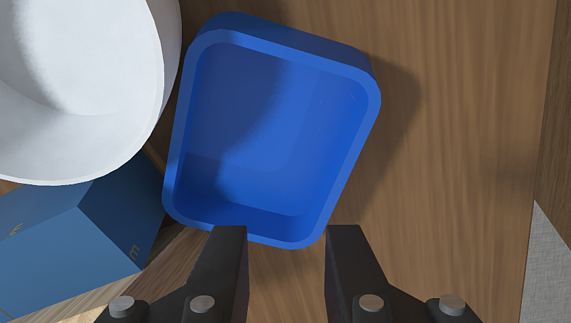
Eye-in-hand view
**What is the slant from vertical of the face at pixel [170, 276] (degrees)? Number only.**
0

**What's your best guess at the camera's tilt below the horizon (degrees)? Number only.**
56

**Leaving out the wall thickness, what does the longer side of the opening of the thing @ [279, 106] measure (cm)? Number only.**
11

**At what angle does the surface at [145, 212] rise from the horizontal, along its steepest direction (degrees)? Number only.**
90

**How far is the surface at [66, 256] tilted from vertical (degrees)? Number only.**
90

